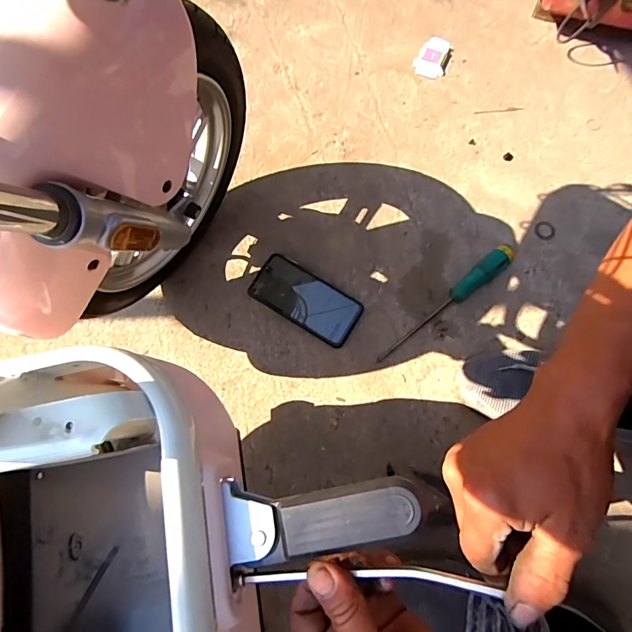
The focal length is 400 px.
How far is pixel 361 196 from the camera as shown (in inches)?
26.08

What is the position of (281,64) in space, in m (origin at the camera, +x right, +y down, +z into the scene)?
(-0.063, -0.459, 0.733)

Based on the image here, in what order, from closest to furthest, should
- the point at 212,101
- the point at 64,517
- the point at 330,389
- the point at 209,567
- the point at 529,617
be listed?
the point at 529,617
the point at 209,567
the point at 64,517
the point at 212,101
the point at 330,389

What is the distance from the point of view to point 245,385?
0.581 m

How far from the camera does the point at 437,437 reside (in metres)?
0.545

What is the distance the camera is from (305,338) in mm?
599

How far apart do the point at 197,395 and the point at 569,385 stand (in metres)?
0.269

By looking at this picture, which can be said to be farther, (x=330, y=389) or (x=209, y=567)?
(x=330, y=389)

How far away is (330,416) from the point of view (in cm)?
56.5

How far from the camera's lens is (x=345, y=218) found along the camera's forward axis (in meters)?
0.652

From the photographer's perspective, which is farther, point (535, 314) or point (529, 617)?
point (535, 314)

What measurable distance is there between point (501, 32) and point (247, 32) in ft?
1.550

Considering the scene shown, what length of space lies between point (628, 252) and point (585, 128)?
1.734 ft

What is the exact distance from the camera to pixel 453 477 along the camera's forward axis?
0.261 metres

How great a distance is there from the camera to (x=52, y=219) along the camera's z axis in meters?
0.271

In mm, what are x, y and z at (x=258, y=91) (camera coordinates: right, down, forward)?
(-102, -397, 711)

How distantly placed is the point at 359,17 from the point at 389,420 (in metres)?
0.744

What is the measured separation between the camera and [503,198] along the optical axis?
65.4cm

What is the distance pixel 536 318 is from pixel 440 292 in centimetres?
14.2

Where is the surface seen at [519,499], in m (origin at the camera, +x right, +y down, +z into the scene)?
(0.115, 0.104, 0.227)

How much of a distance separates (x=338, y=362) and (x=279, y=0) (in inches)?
27.71

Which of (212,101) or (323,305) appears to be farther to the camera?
(323,305)

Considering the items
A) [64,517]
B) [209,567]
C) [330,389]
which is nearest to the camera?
[209,567]
